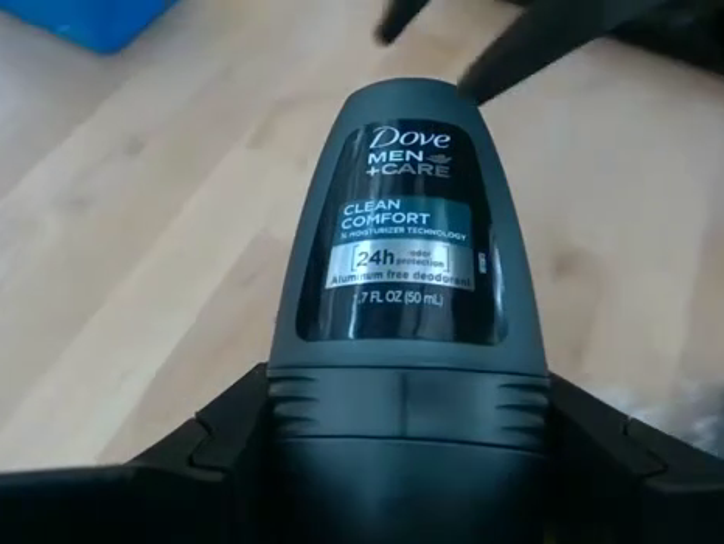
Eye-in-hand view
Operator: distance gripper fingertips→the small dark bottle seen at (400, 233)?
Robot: Looks like 0.039 meters.
